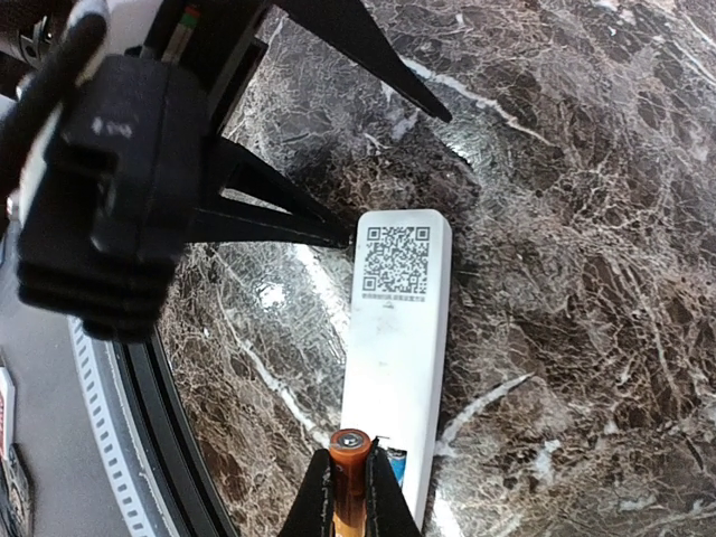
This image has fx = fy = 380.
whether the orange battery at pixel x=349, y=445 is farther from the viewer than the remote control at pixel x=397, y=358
no
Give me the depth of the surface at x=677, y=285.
4.4 inches
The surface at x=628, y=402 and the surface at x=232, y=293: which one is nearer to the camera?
the surface at x=628, y=402
